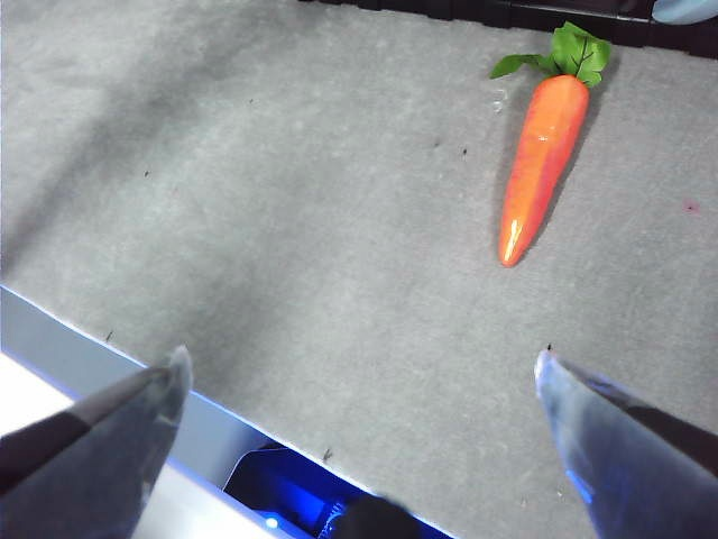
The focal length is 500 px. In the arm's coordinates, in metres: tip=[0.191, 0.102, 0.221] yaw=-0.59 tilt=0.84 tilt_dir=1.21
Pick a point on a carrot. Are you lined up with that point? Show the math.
Carrot: at (541, 168)
Spot straight below the gripper: (445, 451)
Offset right in the image ≈ 0.078 m
Offset up in the image ≈ 0.175 m
Image right, in the arm's axes = (cos(yaw), sin(yaw)) = (cos(-0.59), sin(-0.59)) = (0.831, -0.556)
Image up, in the arm's axes = (-sin(yaw), cos(yaw)) = (0.556, 0.831)
Move = offset right · image right + offset up · image up = 0.078 · (0.831, -0.556) + 0.175 · (0.556, 0.831) = (0.162, 0.102) m
New position = tip + move = (0.191, 0.102) + (0.162, 0.102) = (0.353, 0.204) m
Length of the move = √(0.162² + 0.102²) = 0.191 m
Lined up (within 0.02 m)? 0.191 ≥ 0.02, so no
